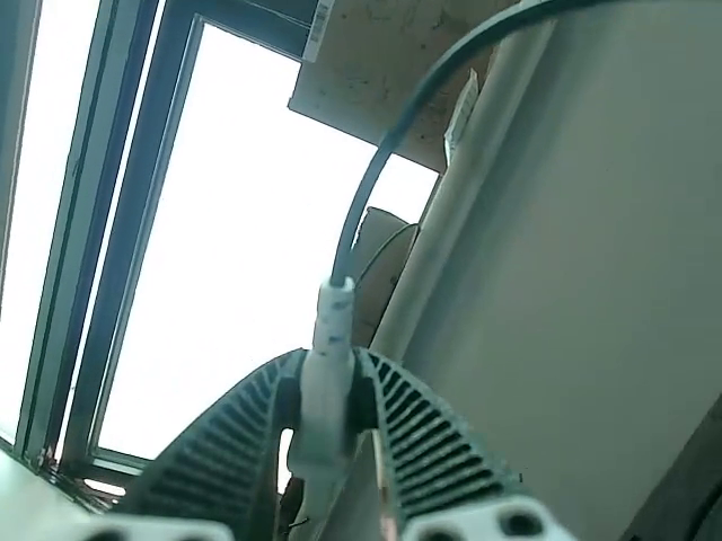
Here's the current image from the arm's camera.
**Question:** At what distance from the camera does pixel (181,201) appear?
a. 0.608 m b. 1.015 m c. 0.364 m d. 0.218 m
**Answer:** a. 0.608 m

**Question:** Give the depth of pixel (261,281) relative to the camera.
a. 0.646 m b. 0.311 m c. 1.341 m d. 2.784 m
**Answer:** a. 0.646 m

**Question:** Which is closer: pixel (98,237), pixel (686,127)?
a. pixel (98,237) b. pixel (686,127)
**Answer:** b. pixel (686,127)

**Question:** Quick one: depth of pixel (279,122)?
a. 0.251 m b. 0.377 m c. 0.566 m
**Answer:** c. 0.566 m

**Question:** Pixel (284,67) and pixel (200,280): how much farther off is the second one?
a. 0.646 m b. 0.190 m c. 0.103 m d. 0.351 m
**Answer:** c. 0.103 m

